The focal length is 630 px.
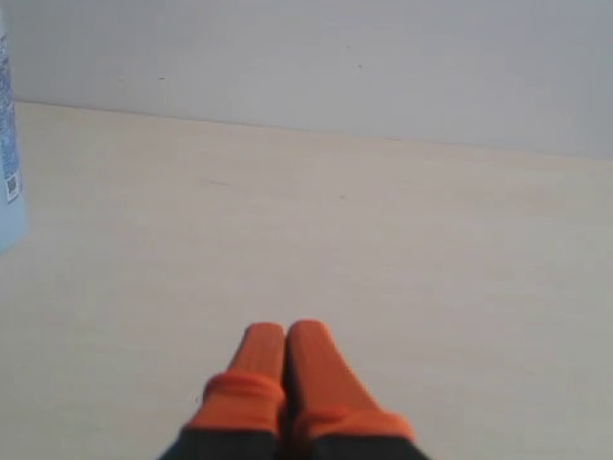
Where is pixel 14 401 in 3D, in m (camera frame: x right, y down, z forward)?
(-0.160, 0.094, 0.347)

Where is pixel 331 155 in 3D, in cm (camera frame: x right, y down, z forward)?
(2.6, -7.9, 66.2)

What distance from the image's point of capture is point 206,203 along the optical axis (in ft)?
1.795

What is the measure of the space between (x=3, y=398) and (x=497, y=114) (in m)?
0.556

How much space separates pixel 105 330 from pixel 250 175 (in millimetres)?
242

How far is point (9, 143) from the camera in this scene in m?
0.421

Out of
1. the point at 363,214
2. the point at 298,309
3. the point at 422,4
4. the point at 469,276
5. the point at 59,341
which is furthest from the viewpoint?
the point at 422,4

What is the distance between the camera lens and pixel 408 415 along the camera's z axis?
0.376 metres

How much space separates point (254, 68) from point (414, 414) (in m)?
0.420

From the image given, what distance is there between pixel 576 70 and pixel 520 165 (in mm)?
111

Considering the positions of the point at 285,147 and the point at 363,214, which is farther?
the point at 285,147

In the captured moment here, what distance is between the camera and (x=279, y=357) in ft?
0.333

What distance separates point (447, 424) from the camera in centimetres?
37.4

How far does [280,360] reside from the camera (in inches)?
3.97

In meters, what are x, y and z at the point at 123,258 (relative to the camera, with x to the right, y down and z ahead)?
(-0.137, 0.021, 0.466)

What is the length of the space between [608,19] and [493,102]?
0.132m

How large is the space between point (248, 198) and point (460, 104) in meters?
0.275

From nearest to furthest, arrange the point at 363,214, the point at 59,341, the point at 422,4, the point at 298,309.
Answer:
the point at 59,341 → the point at 298,309 → the point at 363,214 → the point at 422,4

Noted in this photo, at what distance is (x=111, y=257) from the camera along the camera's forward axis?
0.465 meters

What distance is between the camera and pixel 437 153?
0.694 m

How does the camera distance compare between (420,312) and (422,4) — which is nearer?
(420,312)

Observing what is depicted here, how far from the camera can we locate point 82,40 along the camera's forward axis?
0.652 m
